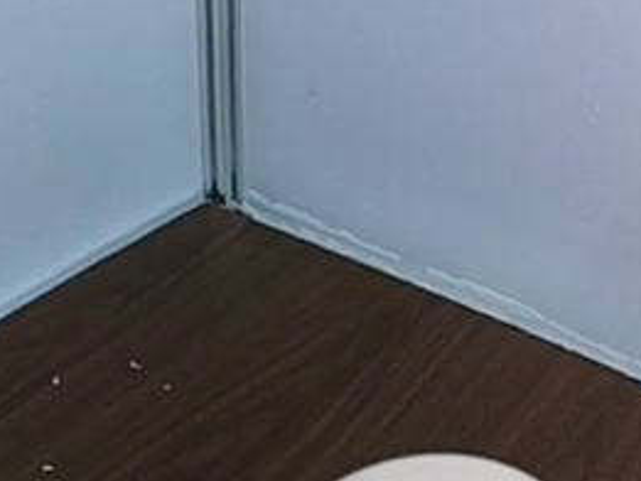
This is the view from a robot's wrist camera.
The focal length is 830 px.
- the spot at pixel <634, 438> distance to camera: 21 in
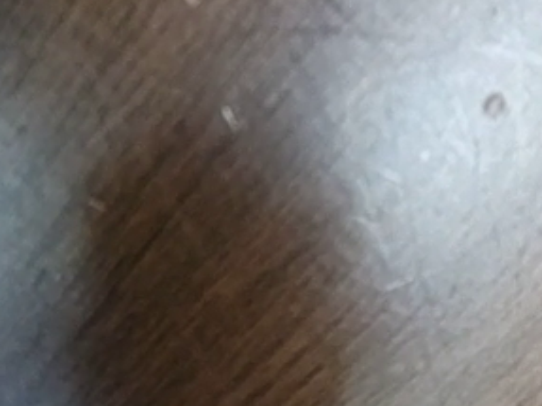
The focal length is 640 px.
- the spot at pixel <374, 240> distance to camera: 3 in
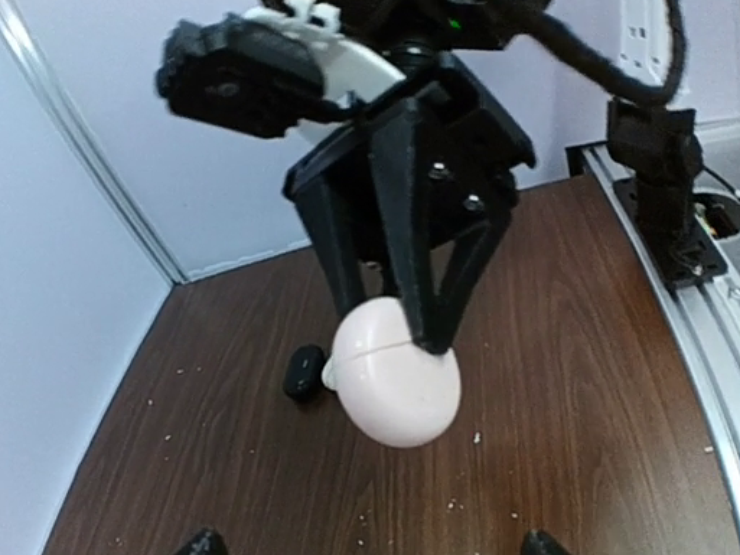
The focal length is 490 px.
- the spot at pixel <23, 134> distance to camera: 24 in
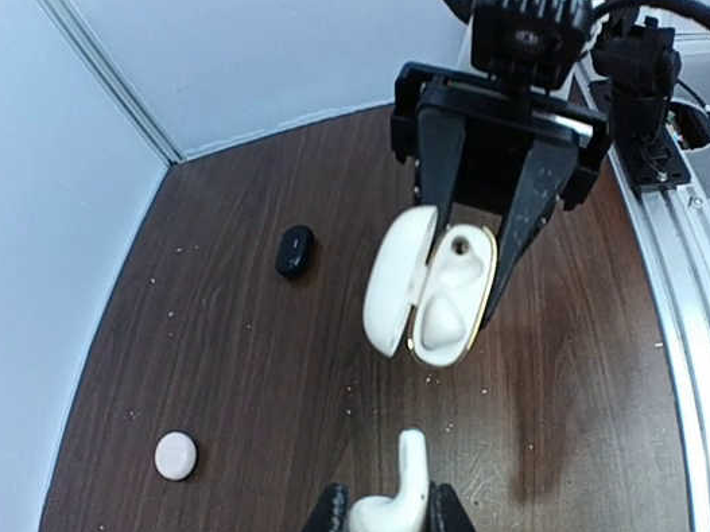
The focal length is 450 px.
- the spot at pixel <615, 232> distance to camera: 15 in
